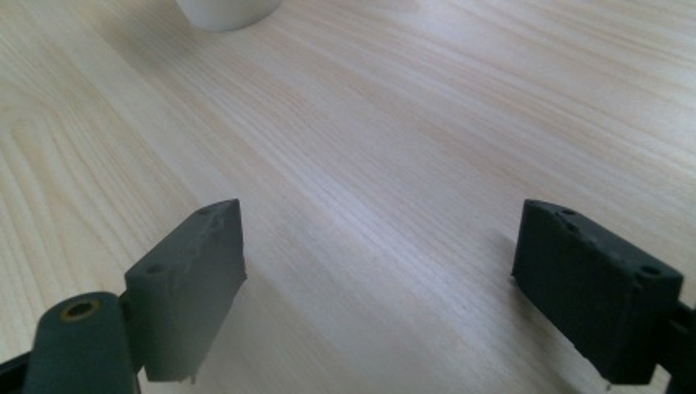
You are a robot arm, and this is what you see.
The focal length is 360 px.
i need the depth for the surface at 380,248 Roughly 11.4 centimetres.
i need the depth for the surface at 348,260 Roughly 11.3 centimetres.
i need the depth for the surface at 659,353 Roughly 6.1 centimetres.
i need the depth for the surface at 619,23 Roughly 15.3 centimetres.
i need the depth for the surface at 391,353 Roughly 9.8 centimetres.
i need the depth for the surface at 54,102 Roughly 16.6 centimetres.
